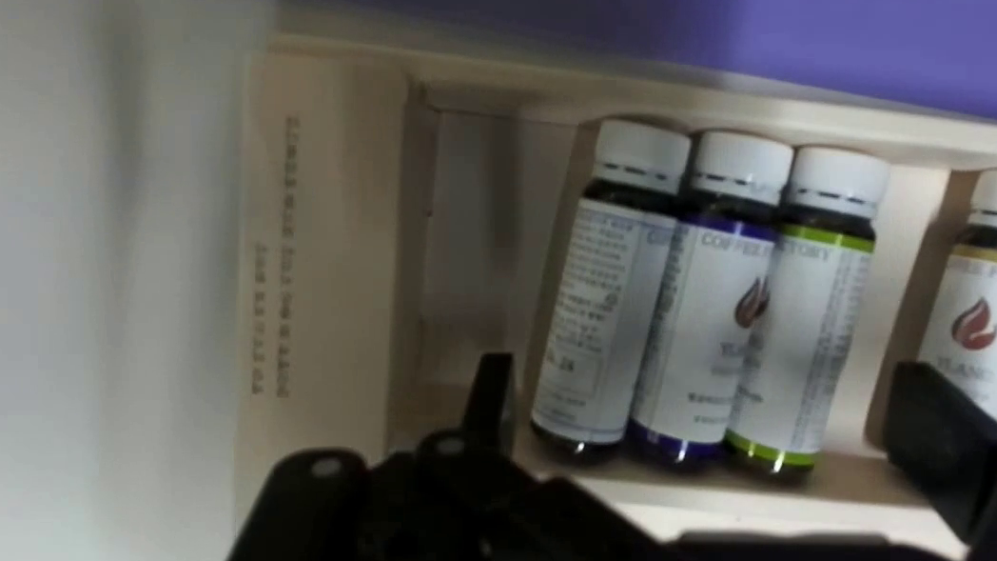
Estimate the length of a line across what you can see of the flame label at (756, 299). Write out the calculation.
True span: about 1.2 cm
Opposite edges: (737, 324), (767, 285)
Span in pixels = sqrt((767 - 737)^2 + (324 - 285)^2) = 49 px
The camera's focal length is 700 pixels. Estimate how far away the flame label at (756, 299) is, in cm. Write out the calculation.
Distance from the camera = focal length * true span / span in pixels = 700 * 1.2 / 49 = 17.1 cm
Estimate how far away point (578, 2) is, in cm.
17.5
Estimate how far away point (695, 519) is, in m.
0.184
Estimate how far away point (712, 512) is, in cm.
18.1
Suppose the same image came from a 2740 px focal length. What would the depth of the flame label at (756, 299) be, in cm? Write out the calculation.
Distance from the camera = focal length * true span / span in pixels = 2740 * 1.2 / 49 = 67.1 cm
